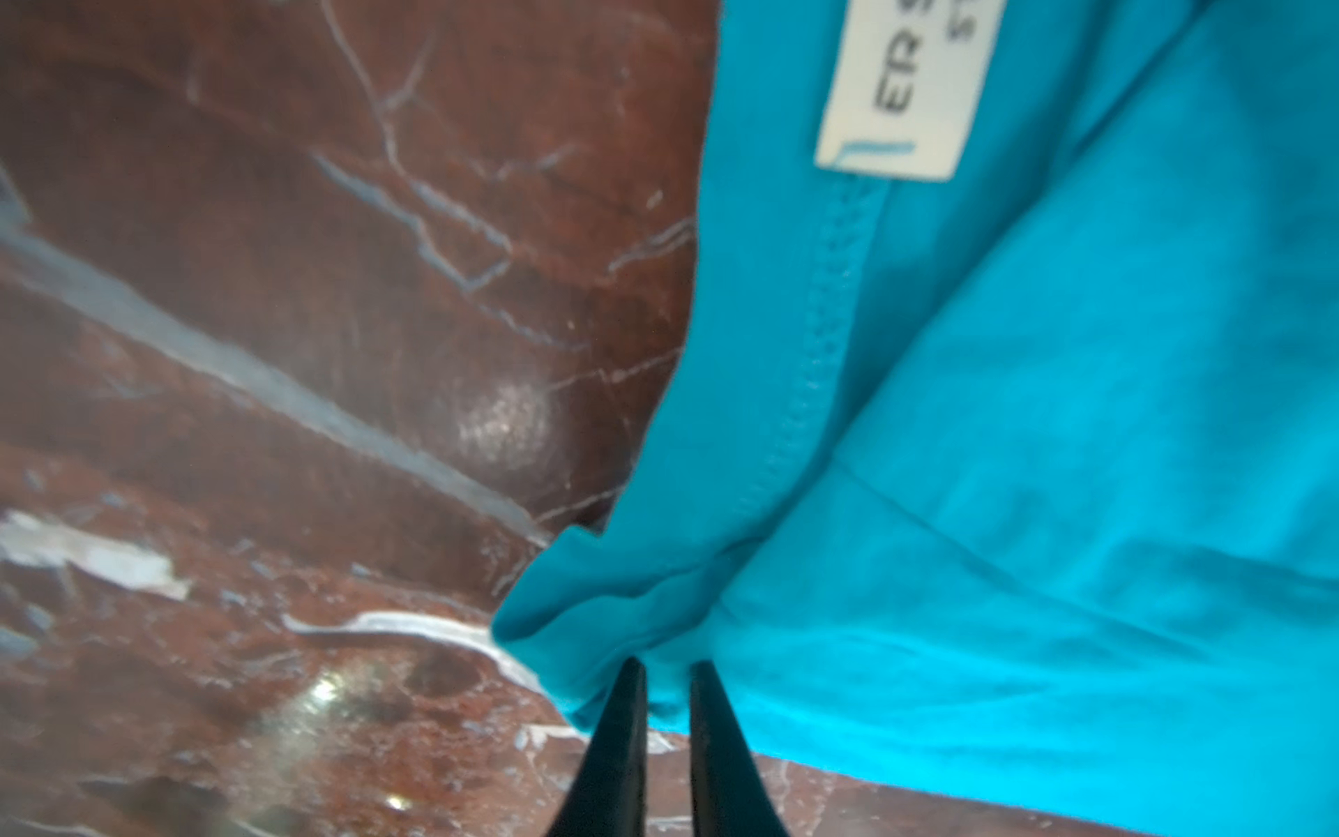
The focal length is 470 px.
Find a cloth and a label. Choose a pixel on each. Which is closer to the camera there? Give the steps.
Cloth: pixel (978, 510), depth ≈ 7.2 cm
Label: pixel (913, 62), depth ≈ 4.9 cm
Compare the depths: 4.9 < 7.2
Closer to the camera: label
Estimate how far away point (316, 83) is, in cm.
5.4
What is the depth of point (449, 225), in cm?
6.1
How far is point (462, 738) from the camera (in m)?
0.11
